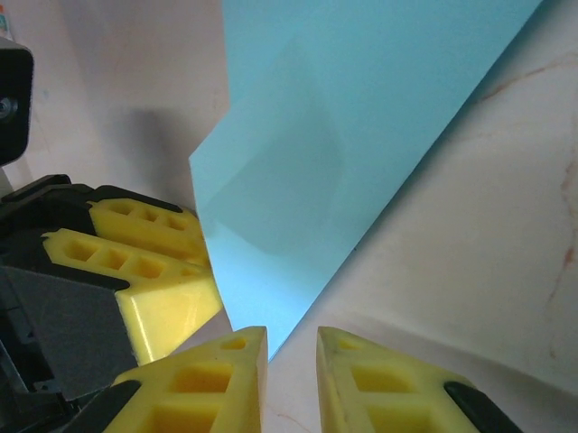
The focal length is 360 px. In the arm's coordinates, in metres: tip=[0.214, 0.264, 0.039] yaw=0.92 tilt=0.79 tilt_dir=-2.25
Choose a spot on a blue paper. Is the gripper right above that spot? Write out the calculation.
Blue paper: at (320, 142)
Spot straight below the gripper: (357, 295)
Offset right in the image: about -0.016 m
Offset up in the image: about 0.046 m
Image right, in the arm's axes = (cos(yaw), sin(yaw)) = (cos(0.92), sin(0.92)) = (0.606, 0.796)
Image up, in the arm's axes = (-sin(yaw), cos(yaw)) = (-0.796, 0.606)
Move = offset right * image right + offset up * image up = -0.016 * (0.606, 0.796) + 0.046 * (-0.796, 0.606) = (-0.046, 0.015) m
Goal = tip + move = (0.214, 0.264) + (-0.046, 0.015) = (0.168, 0.279) m
Length of the move = sqrt((-0.046)^2 + 0.015^2) = 0.048 m
Lined up (within 0.02 m)? 0.048 >= 0.02, so no
